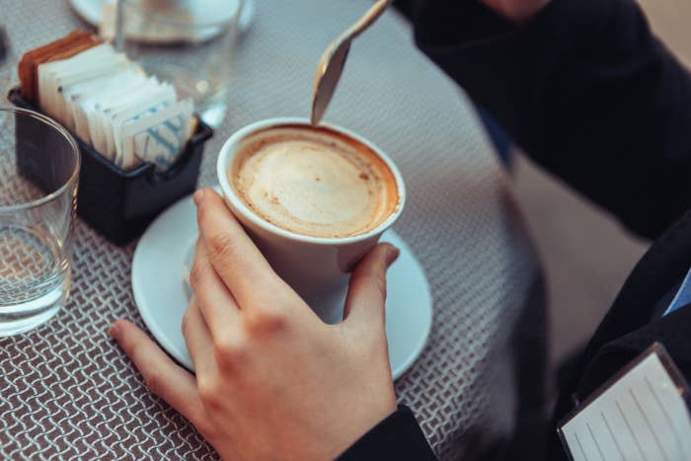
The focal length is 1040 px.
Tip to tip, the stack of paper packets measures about 87 millimetres.
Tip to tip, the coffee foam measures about 81 millimetres.
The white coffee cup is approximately 96 millimetres in width.
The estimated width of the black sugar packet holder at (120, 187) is 74 millimetres.
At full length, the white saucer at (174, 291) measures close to 149 millimetres.
